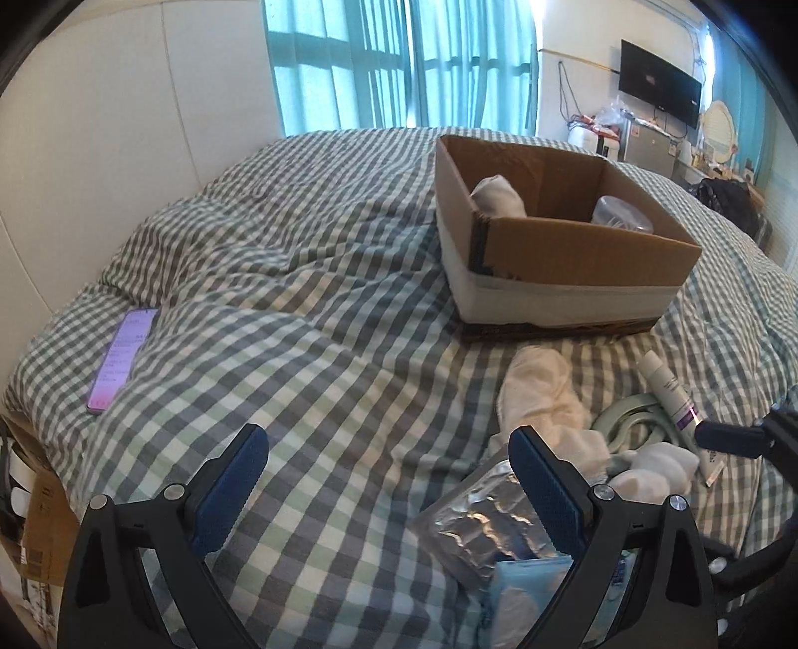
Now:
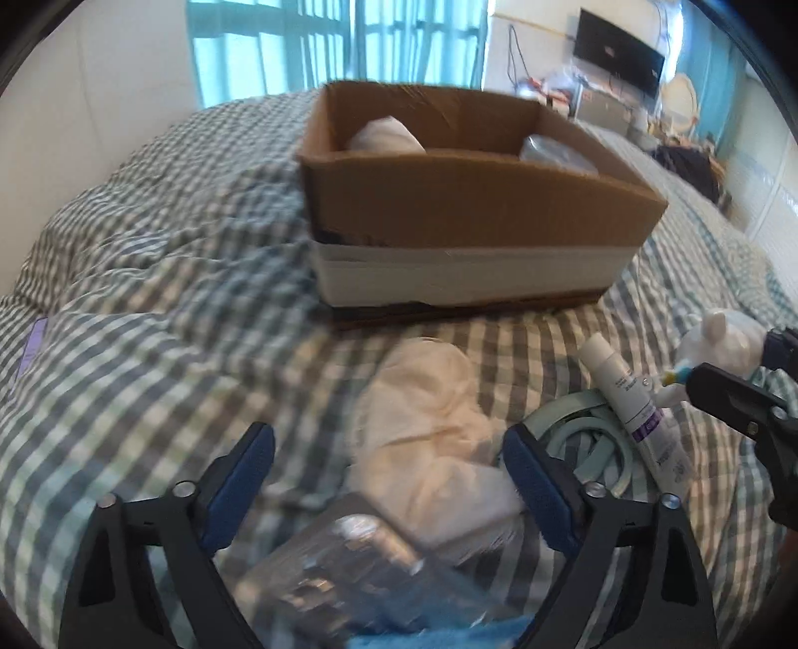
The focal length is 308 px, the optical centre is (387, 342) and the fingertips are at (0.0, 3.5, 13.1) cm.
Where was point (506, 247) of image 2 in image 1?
[593, 286]
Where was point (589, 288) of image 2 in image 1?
[645, 318]
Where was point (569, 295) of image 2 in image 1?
[631, 323]
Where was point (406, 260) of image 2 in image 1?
[528, 291]
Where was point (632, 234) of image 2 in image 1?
[676, 277]
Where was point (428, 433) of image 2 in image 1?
[550, 407]
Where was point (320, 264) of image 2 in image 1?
[468, 289]
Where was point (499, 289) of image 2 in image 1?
[584, 316]
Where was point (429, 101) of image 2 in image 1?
[520, 158]
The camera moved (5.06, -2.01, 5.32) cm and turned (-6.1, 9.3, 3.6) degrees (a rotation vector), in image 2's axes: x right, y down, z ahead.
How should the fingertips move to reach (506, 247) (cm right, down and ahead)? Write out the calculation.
Same point in image 1: (593, 286)
Lens distortion: too large to triangulate
Depth ≈ 13.8 cm
Right of the camera ≈ 5.9 cm
Down from the camera ≈ -4.7 cm
Offset = (right, down, depth) - fingertips = (5.9, -4.7, 13.8) - (0.0, 3.5, 13.1) = (5.9, -8.2, 0.7) cm
Between the fingers? no
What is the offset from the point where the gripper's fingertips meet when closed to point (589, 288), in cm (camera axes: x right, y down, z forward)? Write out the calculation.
Same point in image 1: (645, 318)
Lens distortion: too large to triangulate
Depth ≈ 18.4 cm
Right of the camera ≈ 14.5 cm
Down from the camera ≈ -3.9 cm
Offset = (right, down, depth) - fingertips = (14.5, -3.9, 18.4) - (0.0, 3.5, 13.1) = (14.5, -7.4, 5.3) cm
Between the fingers? no
